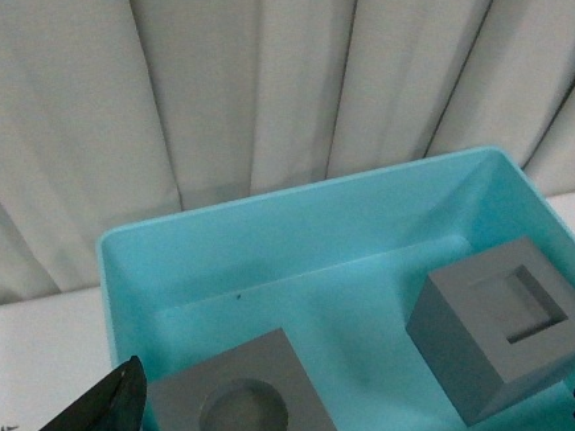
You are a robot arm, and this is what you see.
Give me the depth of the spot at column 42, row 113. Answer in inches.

Roughly 11.3 in.

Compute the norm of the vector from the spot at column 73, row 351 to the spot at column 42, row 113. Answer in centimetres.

Roughly 20.1 cm.

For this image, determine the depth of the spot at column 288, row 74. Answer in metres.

Roughly 0.316 m.

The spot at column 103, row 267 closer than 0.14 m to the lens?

Nope.

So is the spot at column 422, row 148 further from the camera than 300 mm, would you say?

Yep.

